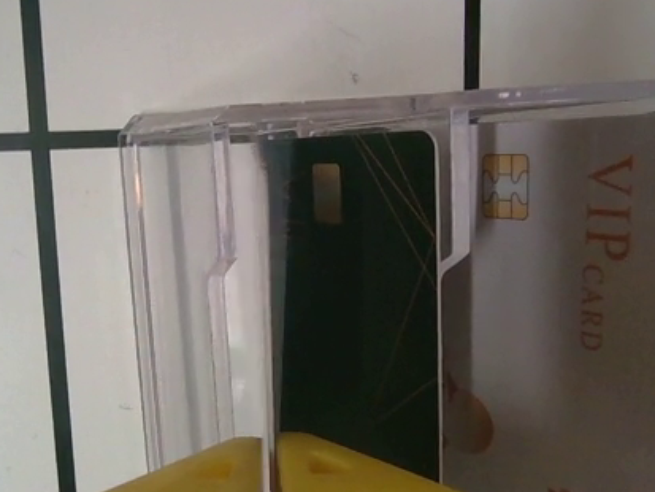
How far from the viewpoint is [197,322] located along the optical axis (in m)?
0.144

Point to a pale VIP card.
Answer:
(566, 324)

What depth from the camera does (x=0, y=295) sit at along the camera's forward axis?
133 millimetres

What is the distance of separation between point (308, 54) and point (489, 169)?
5.4 centimetres

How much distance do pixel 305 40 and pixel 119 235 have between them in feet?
0.200

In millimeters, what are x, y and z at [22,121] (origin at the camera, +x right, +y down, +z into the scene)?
(-66, -27, 129)

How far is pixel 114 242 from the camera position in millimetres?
137

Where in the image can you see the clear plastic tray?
(170,294)

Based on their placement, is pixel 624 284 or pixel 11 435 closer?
pixel 624 284

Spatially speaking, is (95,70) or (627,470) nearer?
(627,470)

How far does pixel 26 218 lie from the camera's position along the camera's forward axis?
0.132 meters

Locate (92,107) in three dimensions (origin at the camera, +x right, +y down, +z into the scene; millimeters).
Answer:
(-51, -30, 132)

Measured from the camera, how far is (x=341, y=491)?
0.073m

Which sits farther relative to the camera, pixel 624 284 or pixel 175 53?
pixel 175 53

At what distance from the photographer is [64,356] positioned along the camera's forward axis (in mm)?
138

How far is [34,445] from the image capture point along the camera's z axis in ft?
0.457

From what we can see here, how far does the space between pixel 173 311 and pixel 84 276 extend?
0.022 metres

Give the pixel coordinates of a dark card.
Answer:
(360, 310)

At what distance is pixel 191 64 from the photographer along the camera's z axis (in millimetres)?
136

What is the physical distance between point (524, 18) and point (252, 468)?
12.5 centimetres
